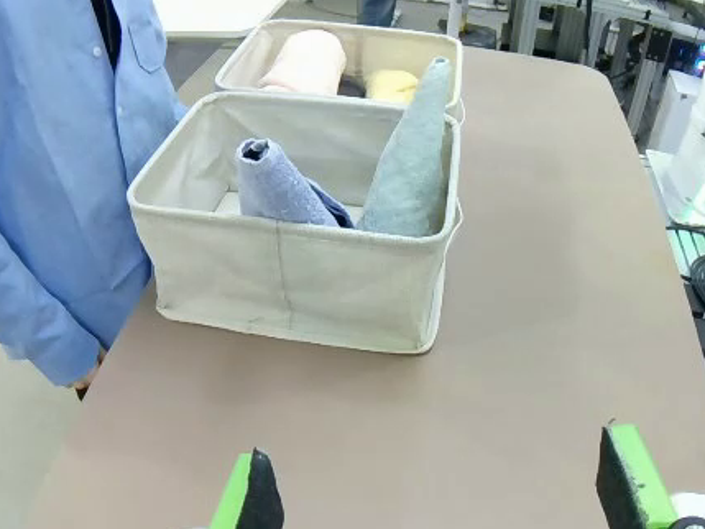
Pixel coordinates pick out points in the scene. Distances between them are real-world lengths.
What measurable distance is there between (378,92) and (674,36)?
7.134 feet

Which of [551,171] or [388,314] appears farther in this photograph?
[551,171]

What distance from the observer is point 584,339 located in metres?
0.567

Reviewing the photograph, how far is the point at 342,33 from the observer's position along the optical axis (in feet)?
2.595

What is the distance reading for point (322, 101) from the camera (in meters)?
0.623

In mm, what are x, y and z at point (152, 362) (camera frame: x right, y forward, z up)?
(-189, 534, -91)

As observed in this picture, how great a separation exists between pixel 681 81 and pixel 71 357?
2356 millimetres

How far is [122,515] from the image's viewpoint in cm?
42.1

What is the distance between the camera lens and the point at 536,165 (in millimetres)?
795

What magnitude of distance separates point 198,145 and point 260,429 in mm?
316

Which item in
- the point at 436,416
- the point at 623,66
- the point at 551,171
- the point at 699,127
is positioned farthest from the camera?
the point at 623,66

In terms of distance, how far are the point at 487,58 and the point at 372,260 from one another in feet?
2.446

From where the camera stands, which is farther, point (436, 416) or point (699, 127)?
point (699, 127)

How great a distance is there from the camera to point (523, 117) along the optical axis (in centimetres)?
90.0

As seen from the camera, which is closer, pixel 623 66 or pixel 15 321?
pixel 15 321

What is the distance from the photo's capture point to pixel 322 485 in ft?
1.481

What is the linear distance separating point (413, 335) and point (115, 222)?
0.406 m

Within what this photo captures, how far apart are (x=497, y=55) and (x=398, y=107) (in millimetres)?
573

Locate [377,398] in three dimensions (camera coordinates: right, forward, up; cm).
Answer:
(2.1, 51.4, -11.8)

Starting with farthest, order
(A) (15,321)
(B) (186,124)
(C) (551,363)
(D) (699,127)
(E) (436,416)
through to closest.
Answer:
(D) (699,127)
(A) (15,321)
(B) (186,124)
(C) (551,363)
(E) (436,416)

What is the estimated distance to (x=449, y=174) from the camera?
558 mm

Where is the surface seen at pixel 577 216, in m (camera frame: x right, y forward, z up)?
(0.284, 0.716, 0.063)

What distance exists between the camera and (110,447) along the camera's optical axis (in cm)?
46.5
